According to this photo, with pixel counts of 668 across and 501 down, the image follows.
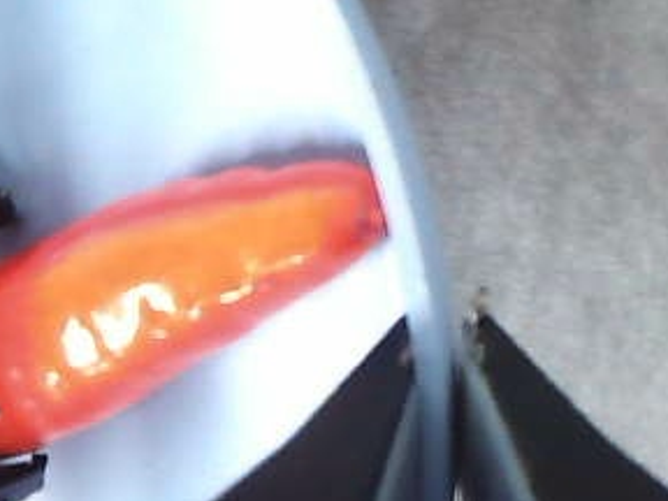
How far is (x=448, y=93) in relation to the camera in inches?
10.20

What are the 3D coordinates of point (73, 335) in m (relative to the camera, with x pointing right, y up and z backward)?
(-0.039, -0.012, -0.164)

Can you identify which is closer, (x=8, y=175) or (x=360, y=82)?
(x=360, y=82)

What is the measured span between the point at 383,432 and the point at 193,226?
0.063 metres

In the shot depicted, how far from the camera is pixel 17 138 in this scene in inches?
7.83

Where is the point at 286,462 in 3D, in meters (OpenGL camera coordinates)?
(-0.004, -0.018, -0.095)

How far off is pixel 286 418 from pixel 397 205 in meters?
0.062

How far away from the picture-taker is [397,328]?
4.91 inches

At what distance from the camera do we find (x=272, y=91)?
0.507ft

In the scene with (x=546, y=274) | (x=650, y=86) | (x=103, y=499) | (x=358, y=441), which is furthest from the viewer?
(x=546, y=274)

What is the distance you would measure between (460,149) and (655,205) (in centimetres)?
5.4

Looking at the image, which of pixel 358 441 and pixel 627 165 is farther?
pixel 627 165

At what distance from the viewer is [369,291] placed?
14.8 cm

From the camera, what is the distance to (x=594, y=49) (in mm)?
230

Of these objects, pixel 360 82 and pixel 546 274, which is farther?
pixel 546 274

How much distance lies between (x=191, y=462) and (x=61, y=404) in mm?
25

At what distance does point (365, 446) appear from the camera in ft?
0.318

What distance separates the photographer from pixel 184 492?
0.183m

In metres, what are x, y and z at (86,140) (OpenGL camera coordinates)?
(-0.043, 0.019, -0.187)

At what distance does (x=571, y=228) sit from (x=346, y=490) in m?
0.162

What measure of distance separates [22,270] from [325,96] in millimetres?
60

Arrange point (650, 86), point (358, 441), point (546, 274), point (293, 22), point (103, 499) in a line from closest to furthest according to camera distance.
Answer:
point (358, 441)
point (293, 22)
point (103, 499)
point (650, 86)
point (546, 274)

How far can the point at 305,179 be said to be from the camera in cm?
14.4
